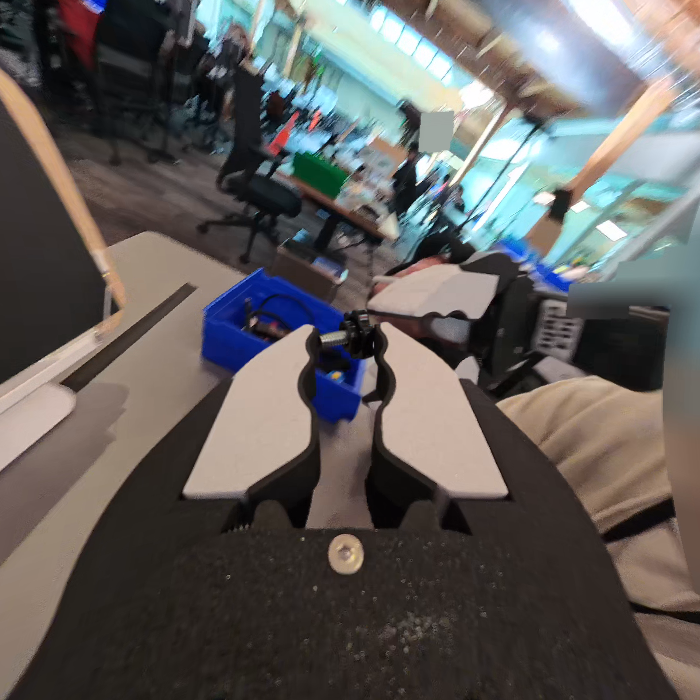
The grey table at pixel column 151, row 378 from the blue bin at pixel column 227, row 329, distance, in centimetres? 13.0 cm
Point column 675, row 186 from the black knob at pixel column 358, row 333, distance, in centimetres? 588.3 cm
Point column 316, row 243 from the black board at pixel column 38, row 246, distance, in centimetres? 168.4 cm
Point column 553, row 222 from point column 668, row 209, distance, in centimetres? 300.4 cm
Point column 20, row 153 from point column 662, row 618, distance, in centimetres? 70.3 cm
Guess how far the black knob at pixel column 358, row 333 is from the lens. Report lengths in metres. 0.128 m
